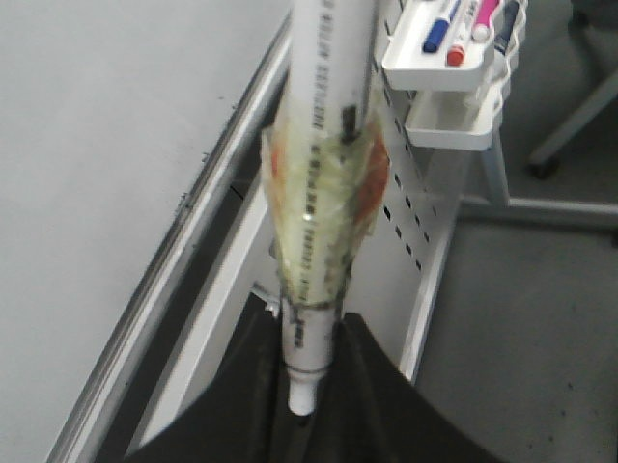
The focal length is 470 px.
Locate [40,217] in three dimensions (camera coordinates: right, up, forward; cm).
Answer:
(-9.8, -0.2, 17.5)

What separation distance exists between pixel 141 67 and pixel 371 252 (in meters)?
0.297

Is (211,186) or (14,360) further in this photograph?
(211,186)

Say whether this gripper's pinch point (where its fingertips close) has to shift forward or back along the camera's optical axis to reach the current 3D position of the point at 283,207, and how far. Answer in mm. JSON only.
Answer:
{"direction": "back", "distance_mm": 20}

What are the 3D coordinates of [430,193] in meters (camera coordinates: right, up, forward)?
(0.148, 0.023, 0.586)

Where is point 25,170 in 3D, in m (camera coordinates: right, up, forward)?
(-0.100, 0.015, 0.169)

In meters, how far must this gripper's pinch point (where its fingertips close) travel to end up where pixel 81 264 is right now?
0.118

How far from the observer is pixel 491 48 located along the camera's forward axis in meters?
0.412

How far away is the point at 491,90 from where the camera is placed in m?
0.487

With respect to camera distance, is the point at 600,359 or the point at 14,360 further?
the point at 600,359

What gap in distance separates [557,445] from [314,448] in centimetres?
85.6

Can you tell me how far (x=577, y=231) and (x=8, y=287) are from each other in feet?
3.405

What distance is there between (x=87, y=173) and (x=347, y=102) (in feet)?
0.466

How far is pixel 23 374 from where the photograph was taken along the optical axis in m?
0.177

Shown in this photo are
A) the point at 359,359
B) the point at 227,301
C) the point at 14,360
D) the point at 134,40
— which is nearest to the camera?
the point at 359,359

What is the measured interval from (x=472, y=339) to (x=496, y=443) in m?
0.187

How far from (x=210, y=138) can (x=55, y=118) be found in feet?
0.263

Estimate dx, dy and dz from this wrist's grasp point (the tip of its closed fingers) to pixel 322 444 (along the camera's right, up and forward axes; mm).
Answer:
(3, -24, 1)

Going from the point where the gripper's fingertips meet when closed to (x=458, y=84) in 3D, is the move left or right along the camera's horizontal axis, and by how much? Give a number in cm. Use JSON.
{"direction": "right", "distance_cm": 12.5}

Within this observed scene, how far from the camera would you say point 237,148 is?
25.6cm

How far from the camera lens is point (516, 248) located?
1014 millimetres

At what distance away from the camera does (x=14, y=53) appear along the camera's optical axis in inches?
6.39

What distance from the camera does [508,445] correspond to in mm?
830

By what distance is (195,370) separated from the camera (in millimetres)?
251

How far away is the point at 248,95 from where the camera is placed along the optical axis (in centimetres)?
26.4

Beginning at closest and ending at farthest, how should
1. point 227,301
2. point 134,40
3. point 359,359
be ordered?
point 359,359
point 134,40
point 227,301

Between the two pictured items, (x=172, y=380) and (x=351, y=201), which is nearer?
(x=351, y=201)
